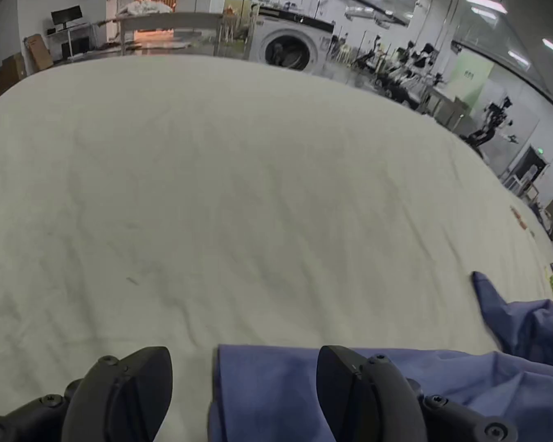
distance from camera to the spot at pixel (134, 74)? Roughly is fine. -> Maybe 39 centimetres.
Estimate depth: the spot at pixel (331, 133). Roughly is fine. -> Roughly 35 centimetres from the viewpoint.
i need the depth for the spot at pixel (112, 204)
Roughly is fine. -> Somewhere near 16 centimetres.
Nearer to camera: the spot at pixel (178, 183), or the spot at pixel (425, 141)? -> Should be the spot at pixel (178, 183).
